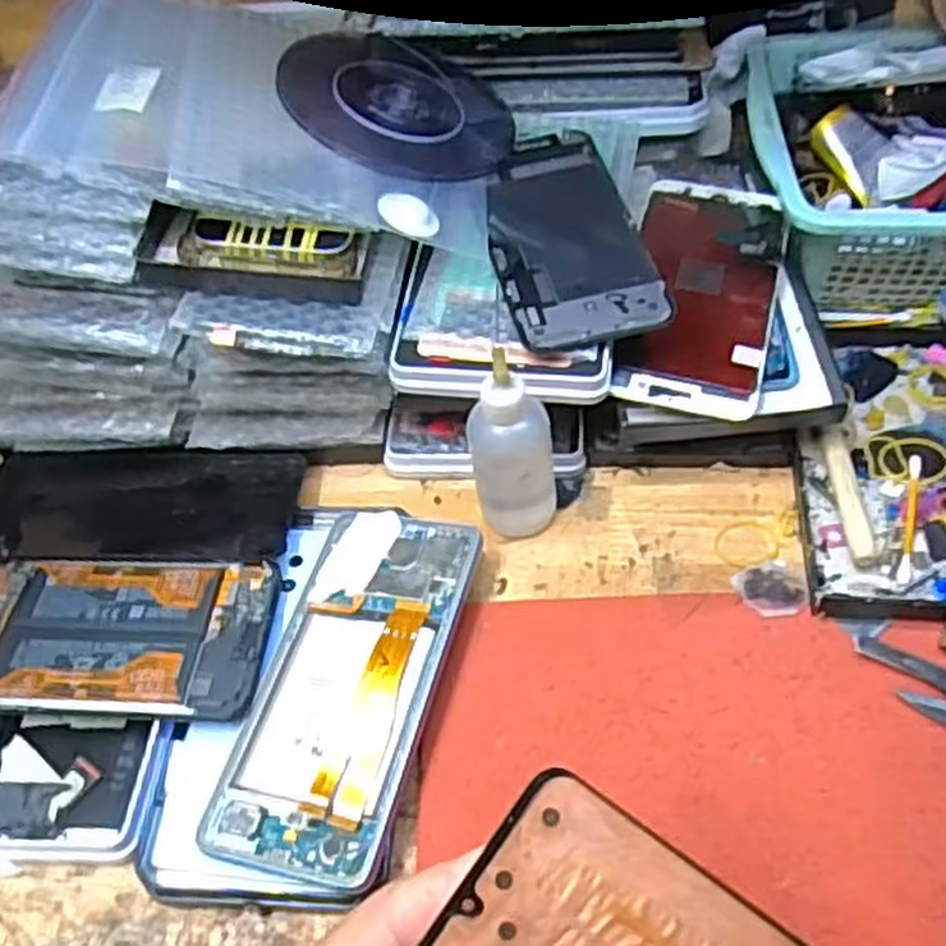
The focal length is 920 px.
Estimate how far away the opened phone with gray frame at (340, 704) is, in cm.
37.3
